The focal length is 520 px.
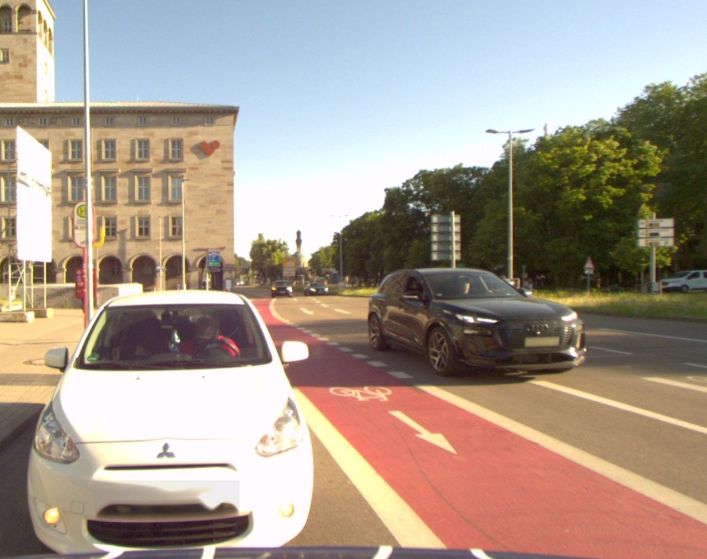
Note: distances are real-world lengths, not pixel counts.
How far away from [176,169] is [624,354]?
4904 cm

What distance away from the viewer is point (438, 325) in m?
8.72

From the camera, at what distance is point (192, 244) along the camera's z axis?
175 feet

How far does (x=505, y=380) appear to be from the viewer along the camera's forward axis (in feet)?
29.3

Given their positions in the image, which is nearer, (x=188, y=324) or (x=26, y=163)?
(x=188, y=324)

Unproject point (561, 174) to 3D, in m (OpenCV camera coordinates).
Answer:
(19.50, -10.68, 61.20)

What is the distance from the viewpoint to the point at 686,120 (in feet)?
236

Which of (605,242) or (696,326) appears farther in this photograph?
(605,242)

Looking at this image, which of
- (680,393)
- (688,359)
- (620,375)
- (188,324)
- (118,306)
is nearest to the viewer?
(188,324)

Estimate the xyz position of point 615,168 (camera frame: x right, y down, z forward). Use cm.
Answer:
(2426, -1103, 6137)

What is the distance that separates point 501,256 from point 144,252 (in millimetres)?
36935

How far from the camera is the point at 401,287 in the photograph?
10.8m

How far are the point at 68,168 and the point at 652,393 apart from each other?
54.8 meters

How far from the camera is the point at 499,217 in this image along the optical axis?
6112 centimetres

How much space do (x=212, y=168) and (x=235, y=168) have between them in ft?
8.10

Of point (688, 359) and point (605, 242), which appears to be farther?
point (605, 242)

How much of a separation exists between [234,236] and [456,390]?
49.1 metres

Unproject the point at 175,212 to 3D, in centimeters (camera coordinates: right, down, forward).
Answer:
(-1923, -724, 5280)

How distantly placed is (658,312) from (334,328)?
944 cm

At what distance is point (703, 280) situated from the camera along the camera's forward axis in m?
54.1

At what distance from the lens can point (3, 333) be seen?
13.2 metres

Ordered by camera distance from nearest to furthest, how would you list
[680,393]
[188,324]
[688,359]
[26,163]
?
[188,324] → [680,393] → [688,359] → [26,163]

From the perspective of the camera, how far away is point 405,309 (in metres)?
9.90
